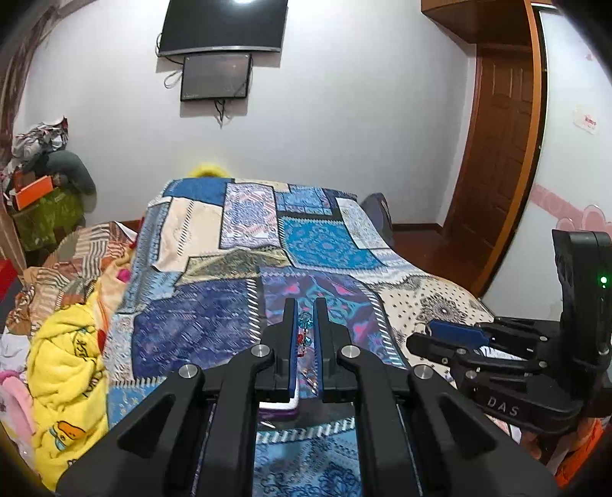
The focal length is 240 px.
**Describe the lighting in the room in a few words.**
Bright, even indoor lighting

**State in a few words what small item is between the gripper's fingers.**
A clear item with coloured beads

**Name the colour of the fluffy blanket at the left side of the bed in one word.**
Yellow

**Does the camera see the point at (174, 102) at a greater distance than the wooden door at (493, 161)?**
No.

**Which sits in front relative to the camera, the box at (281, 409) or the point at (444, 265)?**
The box at (281, 409).

